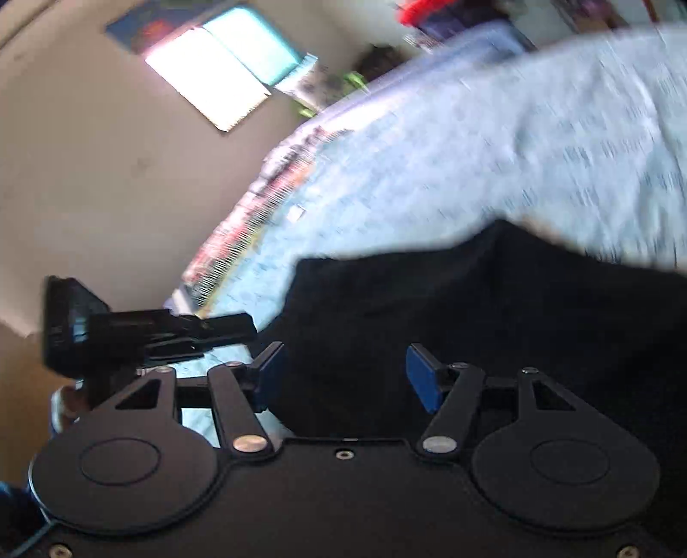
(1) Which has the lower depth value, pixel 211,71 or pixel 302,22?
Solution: pixel 211,71
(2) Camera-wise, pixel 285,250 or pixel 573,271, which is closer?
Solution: pixel 573,271
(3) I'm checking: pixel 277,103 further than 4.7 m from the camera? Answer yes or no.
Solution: no
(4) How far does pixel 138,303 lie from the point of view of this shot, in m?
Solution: 1.83 m
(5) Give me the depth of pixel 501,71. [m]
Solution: 0.50 m
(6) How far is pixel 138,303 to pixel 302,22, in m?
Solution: 2.87 m
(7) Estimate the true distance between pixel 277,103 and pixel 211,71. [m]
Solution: 0.64 m
